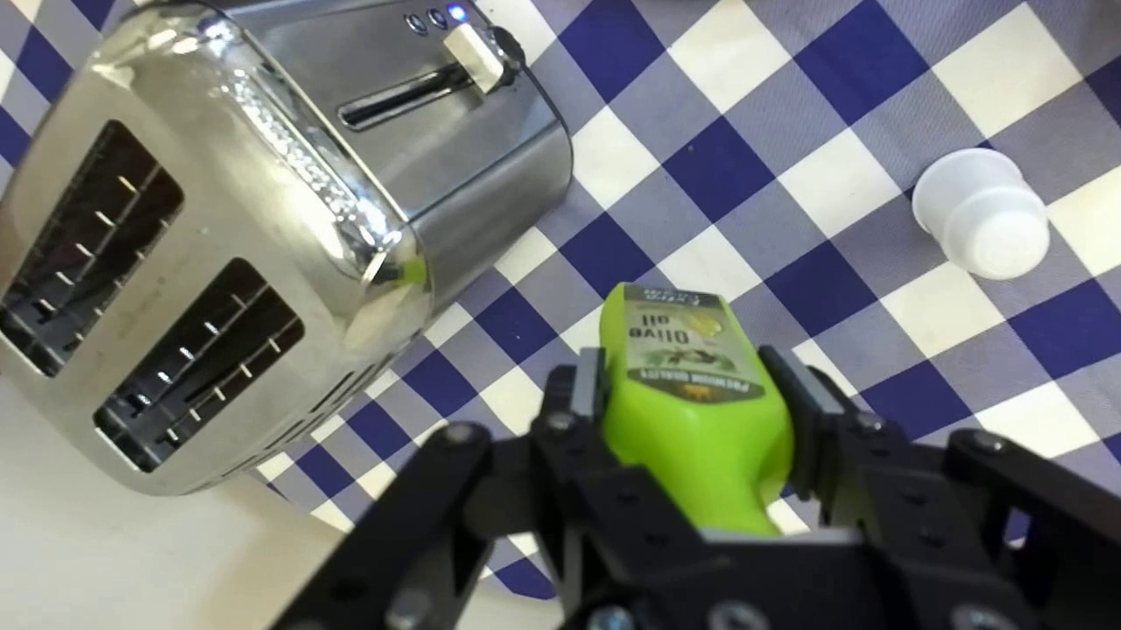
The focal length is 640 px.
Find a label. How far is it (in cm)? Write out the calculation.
Location: (687, 353)
Edges: (626, 344), (743, 344)
Span in the image = 743 - 626 = 117 px
True span: about 3.1 cm
Depth = focal length * true span / span in the image = 640 * 3.1 / 117 = 17.0 cm
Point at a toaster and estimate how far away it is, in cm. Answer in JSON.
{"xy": [298, 158], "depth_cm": 20.9}
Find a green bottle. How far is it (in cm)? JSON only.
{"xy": [698, 416], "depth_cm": 13.7}
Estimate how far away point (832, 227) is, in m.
0.339
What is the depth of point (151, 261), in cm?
23.5
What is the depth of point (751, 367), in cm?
15.7
